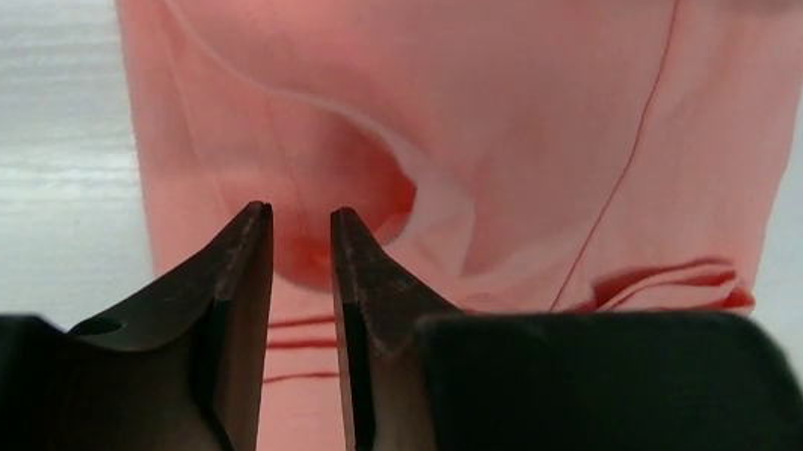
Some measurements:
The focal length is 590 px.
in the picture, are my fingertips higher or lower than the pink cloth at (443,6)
Lower
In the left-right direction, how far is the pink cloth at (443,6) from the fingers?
Right: 4.0 centimetres
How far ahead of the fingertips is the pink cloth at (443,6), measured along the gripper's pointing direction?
5.7 centimetres
